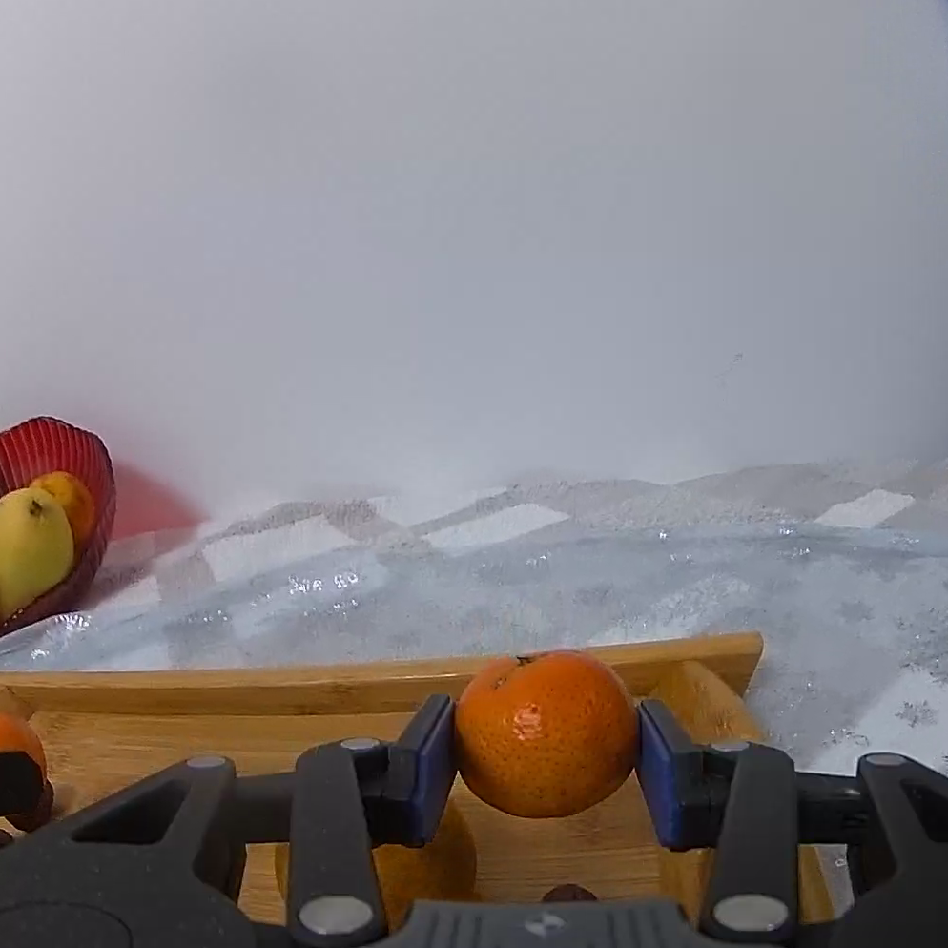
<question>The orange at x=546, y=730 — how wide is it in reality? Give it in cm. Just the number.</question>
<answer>3.2</answer>
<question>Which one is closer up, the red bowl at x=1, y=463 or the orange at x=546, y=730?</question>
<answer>orange</answer>
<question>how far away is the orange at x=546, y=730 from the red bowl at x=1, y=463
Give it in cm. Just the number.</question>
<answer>61.0</answer>
